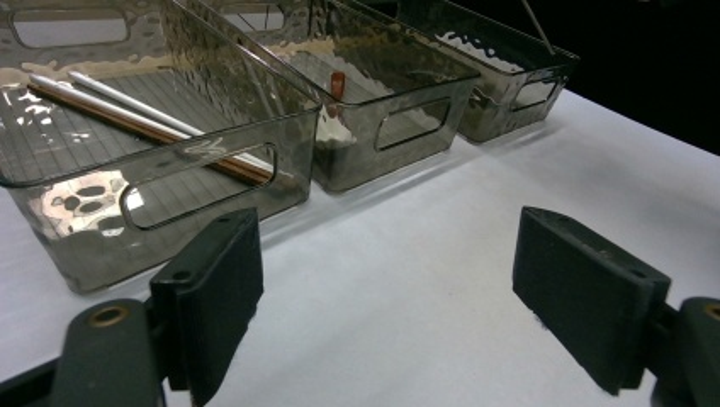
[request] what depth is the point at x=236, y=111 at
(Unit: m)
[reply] Maybe 0.316 meters.
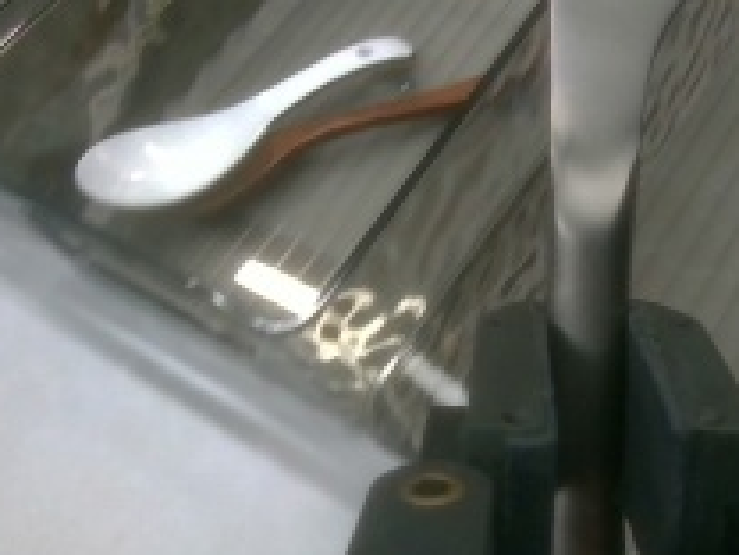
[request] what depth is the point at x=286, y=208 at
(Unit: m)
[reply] Maybe 0.306 meters.
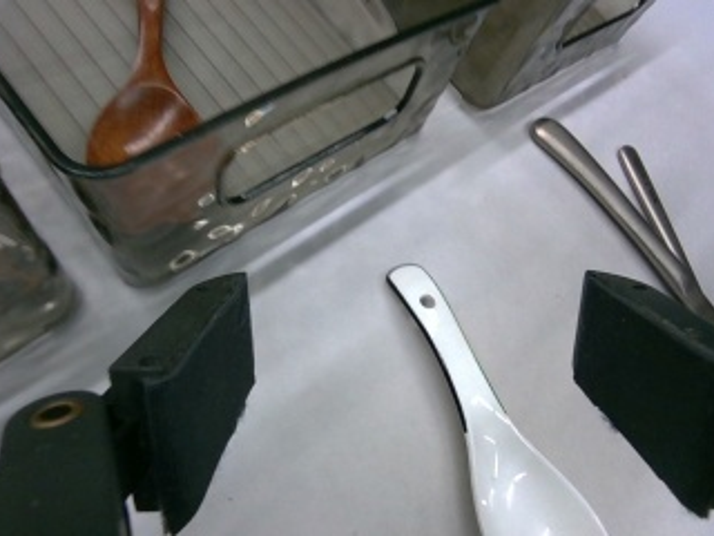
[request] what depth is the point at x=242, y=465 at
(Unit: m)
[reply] Maybe 0.159 meters.
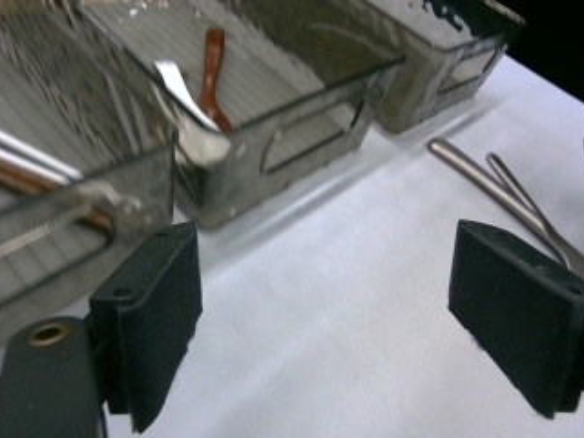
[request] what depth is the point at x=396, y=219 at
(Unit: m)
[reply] Maybe 0.267 meters.
